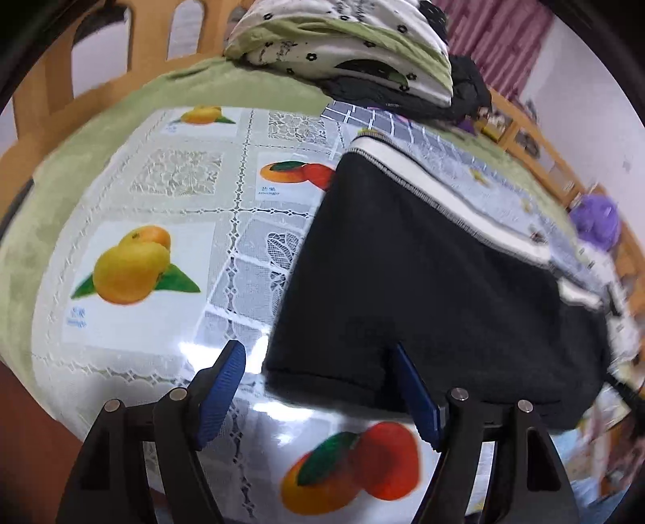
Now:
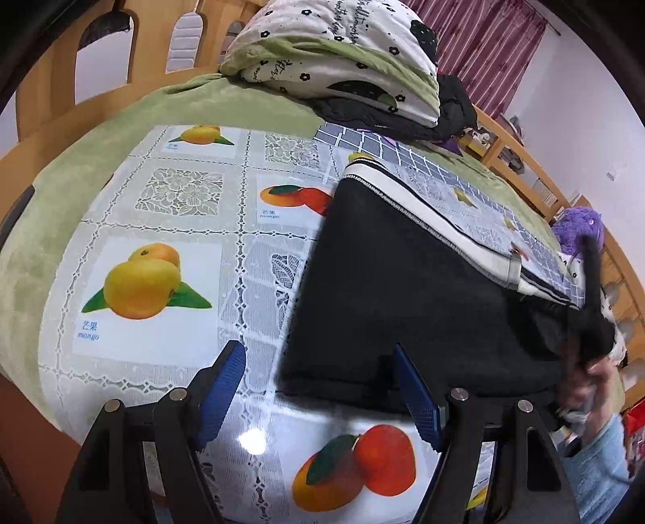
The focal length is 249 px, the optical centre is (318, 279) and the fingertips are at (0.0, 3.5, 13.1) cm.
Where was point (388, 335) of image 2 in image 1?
[388, 326]
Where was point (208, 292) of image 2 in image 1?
[197, 275]
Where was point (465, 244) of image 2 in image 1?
[480, 225]
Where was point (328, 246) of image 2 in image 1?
[326, 224]
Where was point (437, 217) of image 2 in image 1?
[449, 196]
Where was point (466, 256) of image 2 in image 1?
[480, 238]
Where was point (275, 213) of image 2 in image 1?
[275, 190]
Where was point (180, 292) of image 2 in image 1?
[169, 275]
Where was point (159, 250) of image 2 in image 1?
[150, 232]
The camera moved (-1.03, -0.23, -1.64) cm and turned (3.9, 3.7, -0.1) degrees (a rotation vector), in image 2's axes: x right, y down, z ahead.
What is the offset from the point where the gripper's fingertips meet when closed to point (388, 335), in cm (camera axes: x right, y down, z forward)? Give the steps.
In image 1: (388, 326)
Lens distortion: too large to triangulate
Estimated depth ≈ 14.5 cm
Right of the camera ≈ 4.3 cm
Down from the camera ≈ 3.5 cm
Offset = (right, down, depth) - fingertips = (4.3, 3.5, 14.5) - (0.0, 3.5, 13.1) = (4.3, 0.0, 1.4) cm
Is that point where the fingertips would close? maybe
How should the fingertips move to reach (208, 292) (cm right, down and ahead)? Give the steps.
In image 1: (197, 275)
Lens distortion: small
Without the rotation = (197, 275) rotated by (-3.9, -3.7, 0.1) degrees = (176, 292)
Shift in x = 176 - 208 = -32 px
Pixels from centre = 176 - 318 = -142 px
Depth = (focal length · move right - pixels from centre · move ahead) / shift = (249 · (-1.03) - (-142) · (-1.64)) / (-32) = (-256.47 - 232.88) / (-32) = -489.35 / (-32) = 15.3 cm
Right of the camera ≈ -7.3 cm
Down from the camera ≈ 0.9 cm
Offset = (right, down, depth) - fingertips = (-7.3, 0.9, 15.3) - (0.0, 3.5, 13.1) = (-7.3, -2.6, 2.2) cm
Is that point where the fingertips would close? no
